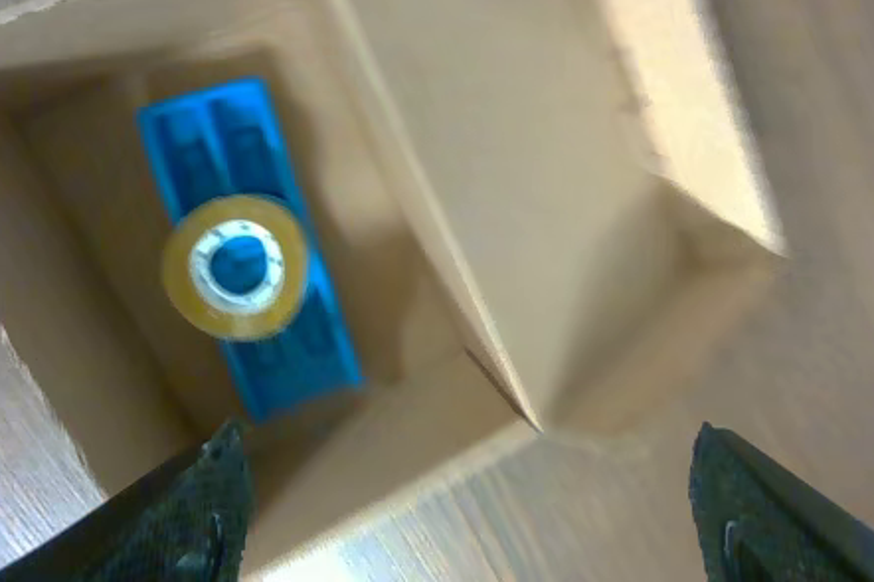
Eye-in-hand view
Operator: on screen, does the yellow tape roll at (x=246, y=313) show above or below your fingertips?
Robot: above
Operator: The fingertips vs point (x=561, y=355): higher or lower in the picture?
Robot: lower
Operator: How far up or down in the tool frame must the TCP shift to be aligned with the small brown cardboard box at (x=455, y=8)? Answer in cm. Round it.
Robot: 4 up
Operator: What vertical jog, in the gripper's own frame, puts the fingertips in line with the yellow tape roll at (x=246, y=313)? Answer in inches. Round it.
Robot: 3 down
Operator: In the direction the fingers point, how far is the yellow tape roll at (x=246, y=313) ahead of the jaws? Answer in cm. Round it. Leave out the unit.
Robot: 15
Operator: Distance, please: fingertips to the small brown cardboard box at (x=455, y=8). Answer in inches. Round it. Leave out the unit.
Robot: 7
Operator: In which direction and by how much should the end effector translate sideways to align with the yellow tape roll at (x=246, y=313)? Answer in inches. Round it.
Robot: 4 to the left
